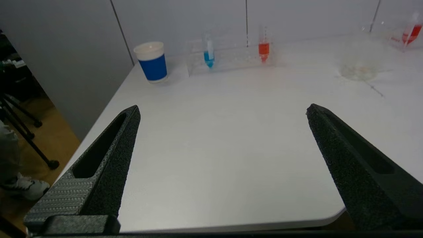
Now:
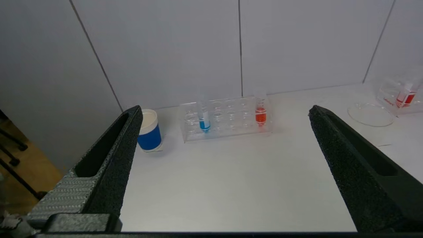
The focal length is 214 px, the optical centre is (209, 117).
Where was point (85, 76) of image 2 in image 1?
[97, 20]
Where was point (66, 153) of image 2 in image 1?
[77, 109]
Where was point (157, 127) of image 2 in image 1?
[163, 56]
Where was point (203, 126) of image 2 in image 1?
[207, 57]
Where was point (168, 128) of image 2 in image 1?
[174, 67]
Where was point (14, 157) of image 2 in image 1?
[30, 131]
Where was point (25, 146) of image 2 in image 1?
[40, 123]
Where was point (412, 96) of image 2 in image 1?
[419, 28]
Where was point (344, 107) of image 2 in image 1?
[349, 46]
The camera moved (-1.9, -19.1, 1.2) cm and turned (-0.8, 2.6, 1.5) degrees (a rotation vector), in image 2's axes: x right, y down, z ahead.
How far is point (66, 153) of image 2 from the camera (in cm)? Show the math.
Same point in image 1: (77, 109)
Lens distortion: small
Without the rotation = (77, 109) rotated by (0.8, -2.6, -1.5) degrees = (63, 109)
Shift in y = 109 - 153 = -44 px
Pixels from centre = 109 - 117 = -8 px
Depth = (focal length · move down - pixels from centre · move ahead) / shift = (214 · (-19.1) - (-8) · 1.2) / (-44) = (-4087.4 - (-9.6)) / (-44) = -4077.8 / (-44) = 92.7 cm
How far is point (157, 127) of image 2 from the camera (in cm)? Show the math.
Same point in image 1: (163, 56)
Lens distortion: small
Without the rotation = (163, 56) rotated by (0.8, -2.6, -1.5) degrees = (151, 53)
Shift in y = 53 - 127 = -74 px
Pixels from centre = 53 - 117 = -64 px
Depth = (focal length · move down - pixels from centre · move ahead) / shift = (214 · (-19.1) - (-64) · 1.2) / (-74) = (-4087.4 - (-76.8)) / (-74) = -4010.6 / (-74) = 54.2 cm
